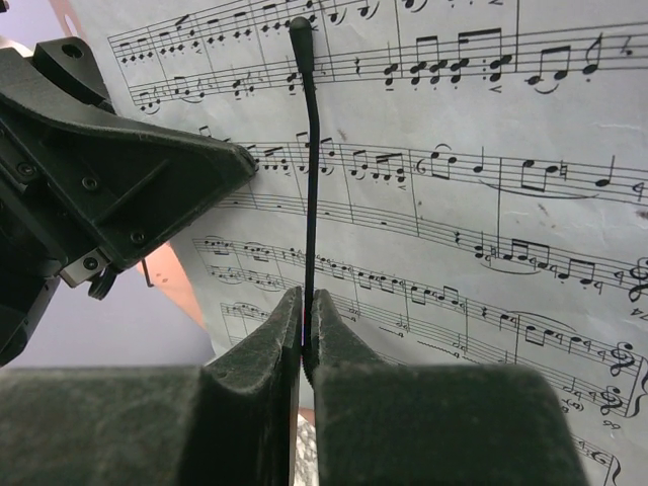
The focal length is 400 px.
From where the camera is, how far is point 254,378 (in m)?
0.070

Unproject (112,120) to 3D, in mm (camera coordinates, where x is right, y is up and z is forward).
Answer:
(-83, 48, 151)

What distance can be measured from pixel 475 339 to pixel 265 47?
127 millimetres

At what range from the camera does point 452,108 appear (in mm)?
116

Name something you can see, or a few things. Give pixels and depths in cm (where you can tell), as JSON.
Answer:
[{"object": "thin wire", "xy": [311, 172]}, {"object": "page", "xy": [456, 233], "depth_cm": 13.4}]

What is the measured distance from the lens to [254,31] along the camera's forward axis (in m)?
0.125

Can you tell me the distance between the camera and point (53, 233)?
169 mm

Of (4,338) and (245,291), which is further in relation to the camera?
(4,338)

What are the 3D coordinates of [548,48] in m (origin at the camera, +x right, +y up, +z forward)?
(0.055, 0.049, 0.097)

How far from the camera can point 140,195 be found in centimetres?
16.6

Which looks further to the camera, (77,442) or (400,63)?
(400,63)

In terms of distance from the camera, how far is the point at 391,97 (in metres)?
0.123

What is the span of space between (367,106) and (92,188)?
0.122 metres

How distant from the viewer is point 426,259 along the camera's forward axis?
0.144 m

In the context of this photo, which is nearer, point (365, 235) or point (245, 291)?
point (365, 235)

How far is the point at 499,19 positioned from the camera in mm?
100

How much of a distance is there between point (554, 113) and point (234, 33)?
100mm
